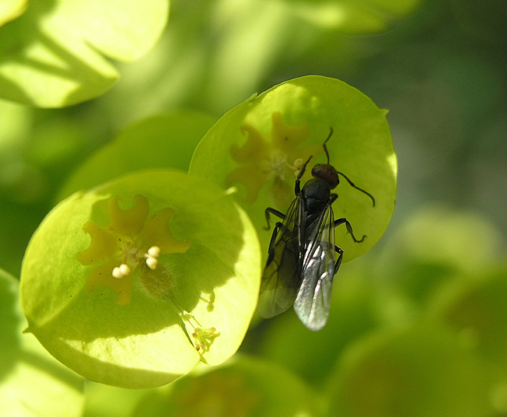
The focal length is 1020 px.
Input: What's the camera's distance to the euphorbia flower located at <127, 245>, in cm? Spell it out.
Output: Eight centimetres
